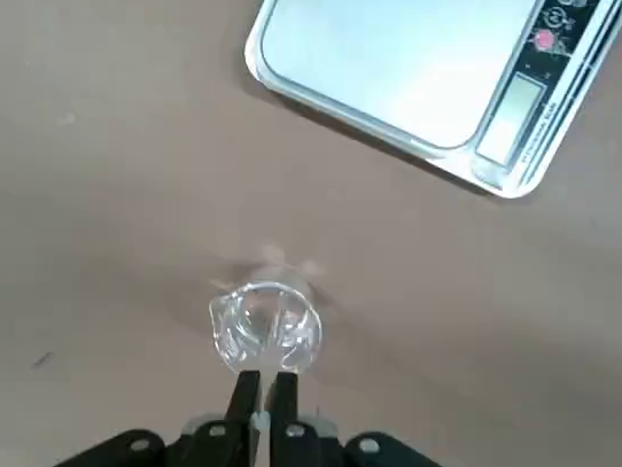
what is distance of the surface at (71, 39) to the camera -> 0.292 m
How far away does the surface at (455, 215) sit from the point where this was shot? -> 0.311 m
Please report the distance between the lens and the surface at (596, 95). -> 0.306 m
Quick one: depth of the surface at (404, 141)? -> 0.275 m
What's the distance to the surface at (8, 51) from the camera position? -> 0.292 m
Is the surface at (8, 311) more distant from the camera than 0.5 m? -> no
